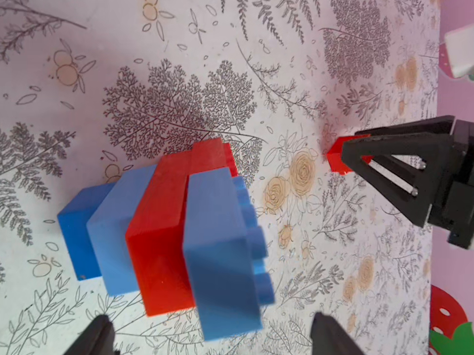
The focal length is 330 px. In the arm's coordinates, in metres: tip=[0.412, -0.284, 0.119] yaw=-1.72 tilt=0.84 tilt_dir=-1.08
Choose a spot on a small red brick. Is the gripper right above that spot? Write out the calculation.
Small red brick: at (335, 156)
Going straight down, the gripper lands at: (209, 320)
Offset right in the picture: about 0.234 m
Offset up in the picture: about 0.033 m
Picture right, in the arm's axes = (cos(yaw), sin(yaw)) = (cos(-1.72), sin(-1.72)) = (-0.149, -0.989)
Picture up, in the arm's axes = (-sin(yaw), cos(yaw)) = (0.989, -0.149)
Move = offset right * picture right + offset up * picture up = 0.234 * (-0.149, -0.989) + 0.033 * (0.989, -0.149) = (-0.002, -0.236) m
Target = tip + move = (0.412, -0.284) + (-0.002, -0.236) = (0.410, -0.520) m
Length of the move = sqrt((-0.002)^2 + (-0.236)^2) = 0.236 m
Lined up (within 0.02 m)? 0.236 >= 0.02, so no
